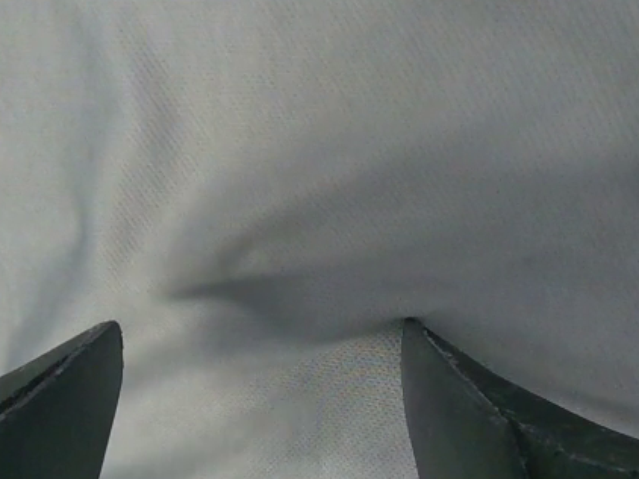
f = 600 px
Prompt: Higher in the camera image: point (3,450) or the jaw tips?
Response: the jaw tips

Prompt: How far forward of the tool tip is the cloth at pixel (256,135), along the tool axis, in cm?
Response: around 3.5 centimetres

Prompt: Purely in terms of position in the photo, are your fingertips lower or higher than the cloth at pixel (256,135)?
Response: lower

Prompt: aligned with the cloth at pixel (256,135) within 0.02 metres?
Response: no

